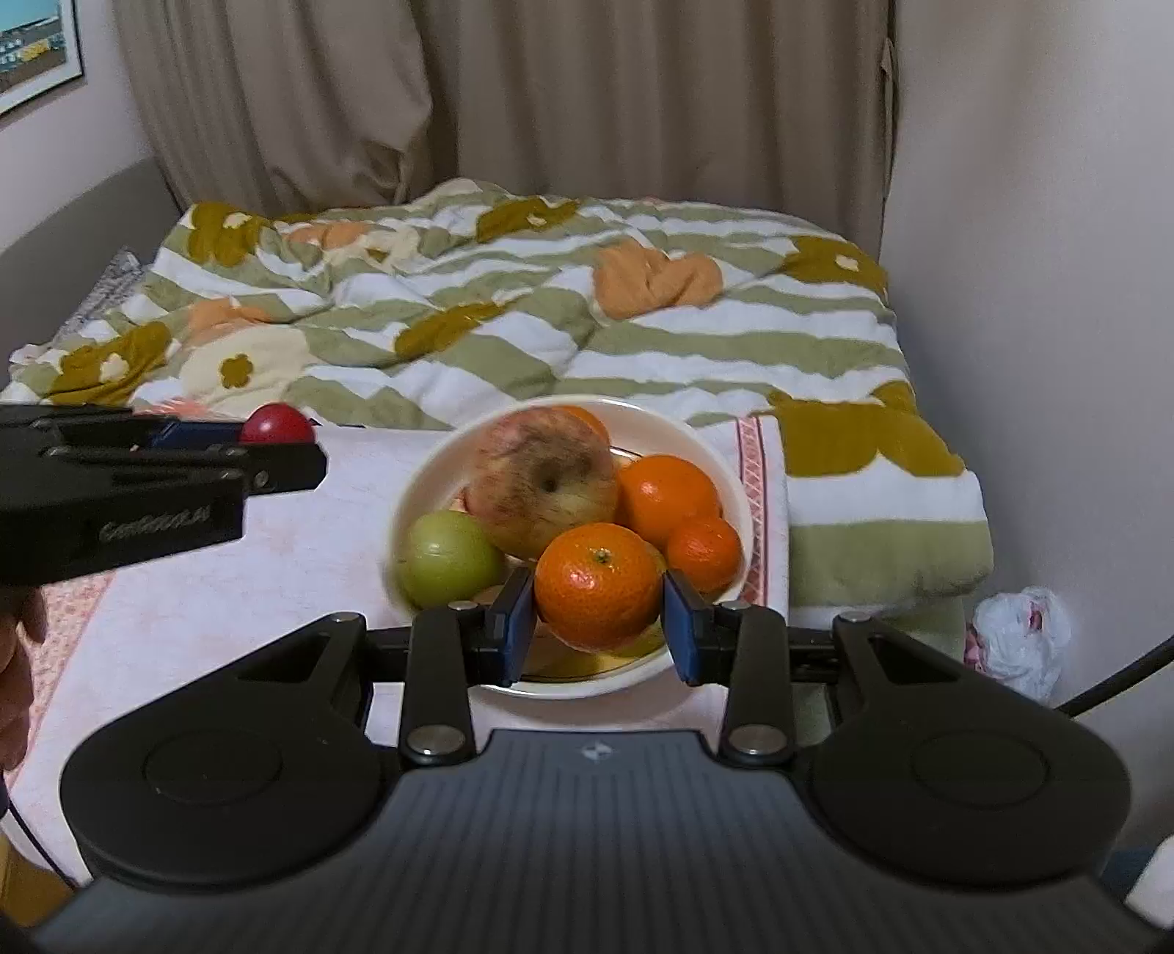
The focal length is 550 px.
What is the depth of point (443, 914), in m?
0.032
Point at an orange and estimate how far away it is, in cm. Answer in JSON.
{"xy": [598, 586], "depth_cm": 12.6}
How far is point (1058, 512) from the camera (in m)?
0.499
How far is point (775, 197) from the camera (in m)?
1.260
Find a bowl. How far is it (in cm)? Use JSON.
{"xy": [726, 469], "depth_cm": 30.5}
